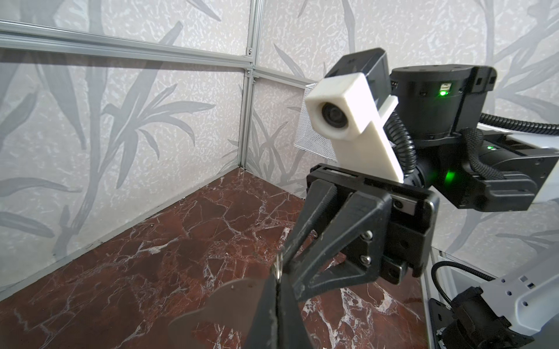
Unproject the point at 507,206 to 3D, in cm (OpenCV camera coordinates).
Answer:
(20.6, 2.8, 17.6)

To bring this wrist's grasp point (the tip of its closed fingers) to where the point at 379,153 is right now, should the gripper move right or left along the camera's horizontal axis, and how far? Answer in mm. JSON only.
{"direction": "right", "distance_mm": 70}

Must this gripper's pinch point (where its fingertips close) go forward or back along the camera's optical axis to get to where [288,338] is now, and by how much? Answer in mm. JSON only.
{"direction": "back", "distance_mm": 35}

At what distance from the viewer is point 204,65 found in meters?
0.578

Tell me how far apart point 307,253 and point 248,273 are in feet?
1.277

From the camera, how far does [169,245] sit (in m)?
0.480

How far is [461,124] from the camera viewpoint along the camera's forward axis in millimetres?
177

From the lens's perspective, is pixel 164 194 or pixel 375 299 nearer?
pixel 375 299

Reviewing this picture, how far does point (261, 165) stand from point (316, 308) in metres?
0.576

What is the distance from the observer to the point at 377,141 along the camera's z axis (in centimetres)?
12.7

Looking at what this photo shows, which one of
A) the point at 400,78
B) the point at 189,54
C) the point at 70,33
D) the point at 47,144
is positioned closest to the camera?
the point at 400,78

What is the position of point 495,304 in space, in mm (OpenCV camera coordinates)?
(355, 199, 320)

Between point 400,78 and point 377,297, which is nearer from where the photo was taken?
point 400,78

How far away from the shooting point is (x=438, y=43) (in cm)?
49.1

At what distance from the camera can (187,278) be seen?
16.77 inches

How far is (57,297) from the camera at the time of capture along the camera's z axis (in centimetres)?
35.4

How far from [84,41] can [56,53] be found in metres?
0.045

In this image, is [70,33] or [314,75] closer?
[70,33]

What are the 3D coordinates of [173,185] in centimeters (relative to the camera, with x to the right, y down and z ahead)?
(-33.7, 3.7, 62.8)

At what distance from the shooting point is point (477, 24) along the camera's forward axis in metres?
0.451

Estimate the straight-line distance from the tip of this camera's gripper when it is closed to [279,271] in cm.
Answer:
2.5

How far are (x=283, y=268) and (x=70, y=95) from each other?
485 mm

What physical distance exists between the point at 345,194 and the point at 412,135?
0.285 ft

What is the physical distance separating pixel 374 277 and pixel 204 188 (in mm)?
633

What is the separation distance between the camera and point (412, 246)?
0.132 m

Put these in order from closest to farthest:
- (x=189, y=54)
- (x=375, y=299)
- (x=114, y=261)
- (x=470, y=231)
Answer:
(x=114, y=261)
(x=375, y=299)
(x=189, y=54)
(x=470, y=231)

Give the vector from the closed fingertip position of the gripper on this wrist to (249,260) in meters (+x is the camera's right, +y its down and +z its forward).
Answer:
(-0.071, 0.153, 0.396)
